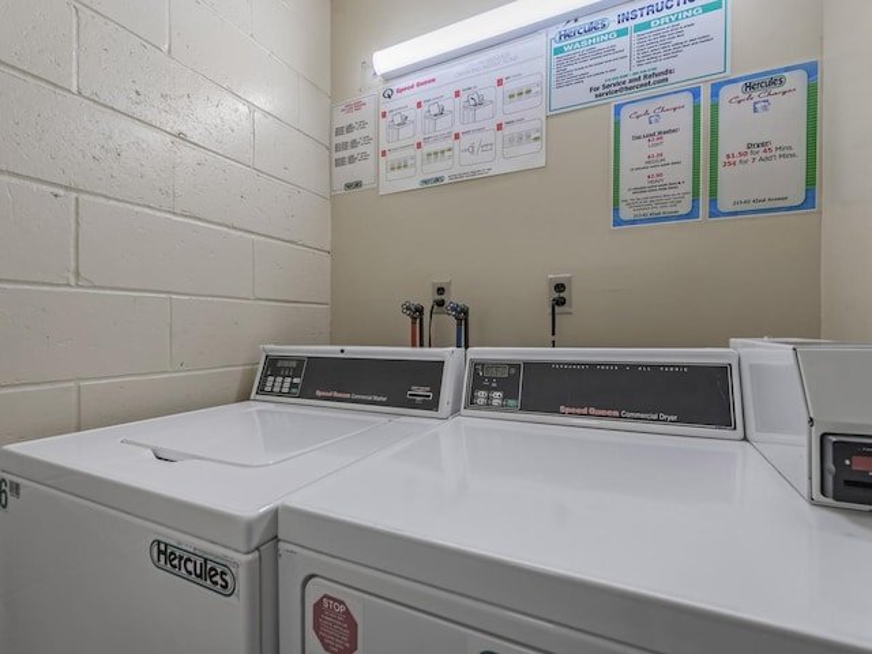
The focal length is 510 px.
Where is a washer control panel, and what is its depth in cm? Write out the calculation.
Pixel: (353, 380)
Endpoints: (259, 378), (440, 384)
Apparent size = √((440 − 259)² + (384 − 378)²) = 181 px
Physical size ≈ 49.5 cm
Distance from the camera = focal length × physical size / apparent size = 510 × 49.5 / 181 = 139.5 cm
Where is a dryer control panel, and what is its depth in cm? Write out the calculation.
Pixel: (611, 388)
Endpoints: (466, 380), (739, 397)
Apparent size = √((739 − 466)² + (397 − 380)²) = 274 px
Physical size ≈ 61.3 cm
Distance from the camera = focal length × physical size / apparent size = 510 × 61.3 / 274 = 114.1 cm
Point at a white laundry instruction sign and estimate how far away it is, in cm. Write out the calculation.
Pixel: (465, 119)
Endpoints: (379, 162), (545, 79)
Apparent size = √((545 − 379)² + (162 − 79)²) = 186 px
Physical size ≈ 62.7 cm
Distance from the camera = focal length × physical size / apparent size = 510 × 62.7 / 186 = 171.9 cm
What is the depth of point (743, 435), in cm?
102.2
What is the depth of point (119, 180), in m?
1.260
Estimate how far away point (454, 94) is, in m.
1.737
